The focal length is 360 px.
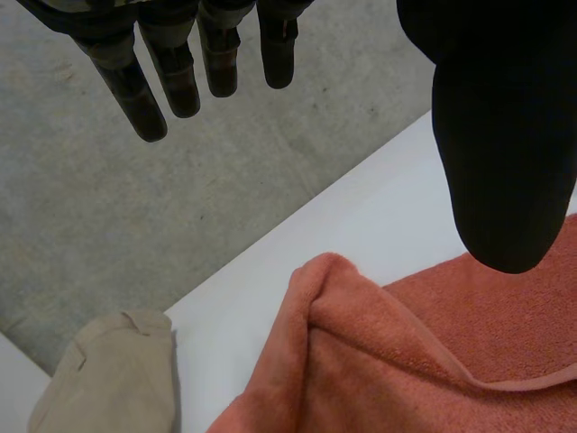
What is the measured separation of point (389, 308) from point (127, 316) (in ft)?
1.07

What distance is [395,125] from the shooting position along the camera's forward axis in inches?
30.66

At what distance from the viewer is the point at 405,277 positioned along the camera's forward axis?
31.3 cm

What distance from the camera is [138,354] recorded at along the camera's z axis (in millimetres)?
374

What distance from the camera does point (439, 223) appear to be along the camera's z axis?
1.279 feet

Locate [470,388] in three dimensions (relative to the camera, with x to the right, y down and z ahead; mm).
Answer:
(106, 99, 206)

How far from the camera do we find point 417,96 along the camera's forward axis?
79.1 centimetres

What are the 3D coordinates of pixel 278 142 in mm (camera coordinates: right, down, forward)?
(-22, -149, 688)

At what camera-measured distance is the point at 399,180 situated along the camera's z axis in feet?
1.80

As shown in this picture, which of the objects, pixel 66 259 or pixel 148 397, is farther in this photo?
pixel 66 259

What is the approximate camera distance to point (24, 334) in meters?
0.57

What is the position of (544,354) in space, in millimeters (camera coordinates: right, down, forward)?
(146, 77, 201)

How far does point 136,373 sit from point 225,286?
24.5 cm

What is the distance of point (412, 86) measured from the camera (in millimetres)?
782

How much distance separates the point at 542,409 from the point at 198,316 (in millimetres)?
455

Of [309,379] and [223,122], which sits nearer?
[309,379]

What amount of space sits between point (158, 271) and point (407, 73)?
25.99 inches

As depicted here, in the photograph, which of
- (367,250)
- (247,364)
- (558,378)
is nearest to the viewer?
(558,378)

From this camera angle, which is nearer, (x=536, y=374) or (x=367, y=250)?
(x=536, y=374)

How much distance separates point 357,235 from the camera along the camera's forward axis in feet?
1.55

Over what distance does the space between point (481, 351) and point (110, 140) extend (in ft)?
1.94

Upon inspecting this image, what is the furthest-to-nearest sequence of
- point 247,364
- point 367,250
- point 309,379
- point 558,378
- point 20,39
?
point 20,39 > point 367,250 > point 247,364 > point 309,379 > point 558,378

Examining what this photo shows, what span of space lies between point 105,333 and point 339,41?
0.65m
